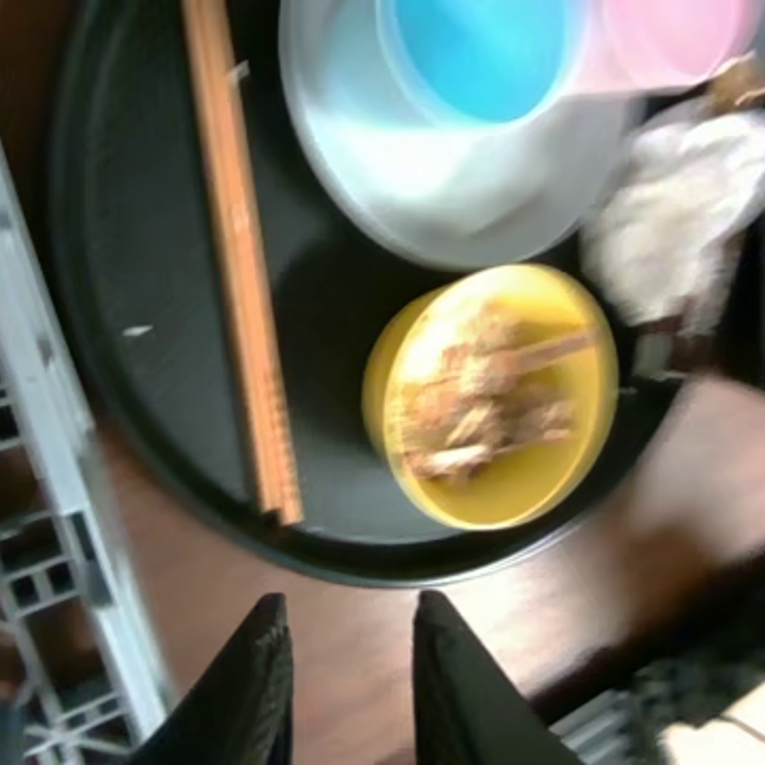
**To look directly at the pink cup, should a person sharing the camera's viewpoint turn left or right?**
Right

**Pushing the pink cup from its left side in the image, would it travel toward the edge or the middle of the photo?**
The edge

